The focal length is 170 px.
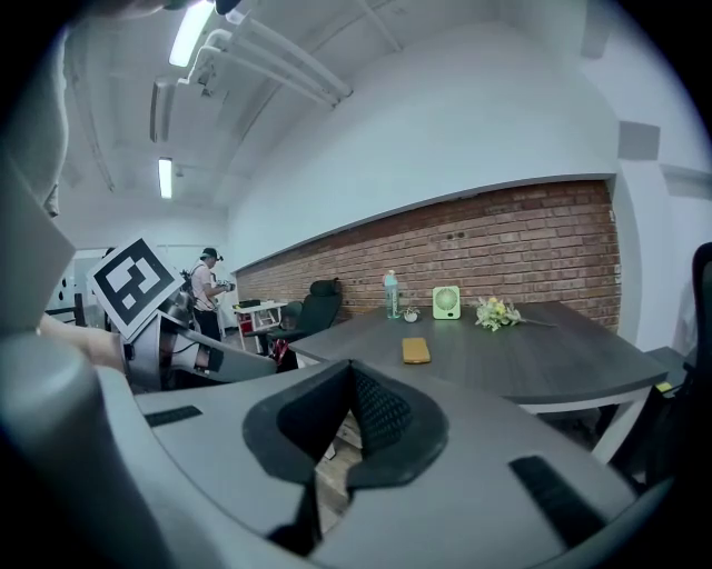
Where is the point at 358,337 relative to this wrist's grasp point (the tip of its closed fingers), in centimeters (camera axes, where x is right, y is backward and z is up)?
(1.9, -59.5, -18.9)

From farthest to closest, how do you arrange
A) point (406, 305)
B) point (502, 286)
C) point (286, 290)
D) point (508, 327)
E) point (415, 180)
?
point (286, 290)
point (406, 305)
point (415, 180)
point (502, 286)
point (508, 327)

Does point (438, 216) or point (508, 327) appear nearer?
point (508, 327)

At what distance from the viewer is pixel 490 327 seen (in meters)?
0.55

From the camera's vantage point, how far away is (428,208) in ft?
3.35

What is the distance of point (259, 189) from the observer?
89.93 inches

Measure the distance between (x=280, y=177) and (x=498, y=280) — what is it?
2.48 metres

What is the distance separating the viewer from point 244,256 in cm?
281.4

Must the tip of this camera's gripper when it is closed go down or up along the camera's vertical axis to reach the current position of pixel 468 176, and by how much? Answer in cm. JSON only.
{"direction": "up", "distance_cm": 63.7}

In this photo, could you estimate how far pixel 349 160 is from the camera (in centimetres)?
121.2

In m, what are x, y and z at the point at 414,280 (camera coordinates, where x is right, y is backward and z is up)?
(0.407, -1.132, 0.004)

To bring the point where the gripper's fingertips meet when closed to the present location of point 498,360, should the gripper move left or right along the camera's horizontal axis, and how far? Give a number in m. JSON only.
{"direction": "right", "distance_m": 0.385}

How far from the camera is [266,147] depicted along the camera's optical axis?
2.01 meters

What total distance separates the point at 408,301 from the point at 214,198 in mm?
4671

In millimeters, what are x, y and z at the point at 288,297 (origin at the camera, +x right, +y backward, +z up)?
(-894, -2143, -215)

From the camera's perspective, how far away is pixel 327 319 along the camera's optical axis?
127.8 cm

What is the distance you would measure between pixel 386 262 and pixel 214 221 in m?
4.51

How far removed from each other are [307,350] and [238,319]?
2.30m

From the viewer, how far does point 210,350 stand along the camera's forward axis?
0.11 meters

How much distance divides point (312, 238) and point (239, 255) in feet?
7.89

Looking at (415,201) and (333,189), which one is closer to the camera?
(415,201)

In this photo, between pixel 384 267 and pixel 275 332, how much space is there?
0.88 metres

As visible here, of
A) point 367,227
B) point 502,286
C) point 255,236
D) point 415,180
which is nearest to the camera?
point 502,286

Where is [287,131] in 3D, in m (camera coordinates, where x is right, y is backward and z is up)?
(-0.943, -1.769, 2.069)

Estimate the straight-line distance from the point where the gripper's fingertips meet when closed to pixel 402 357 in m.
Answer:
0.44

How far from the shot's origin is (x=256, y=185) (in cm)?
237.4

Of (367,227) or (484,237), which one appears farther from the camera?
(367,227)
